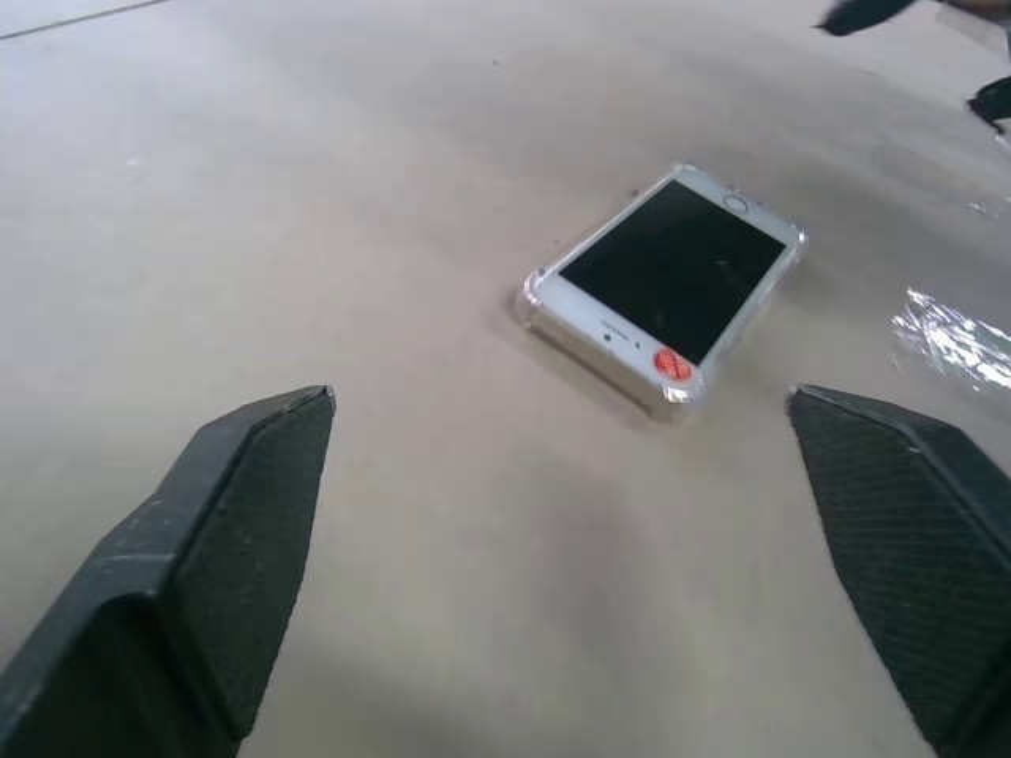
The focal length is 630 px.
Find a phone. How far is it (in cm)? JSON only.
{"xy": [651, 299], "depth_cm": 19.1}
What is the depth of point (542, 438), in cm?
15.1
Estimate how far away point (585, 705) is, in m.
0.111
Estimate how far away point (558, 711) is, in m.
0.109
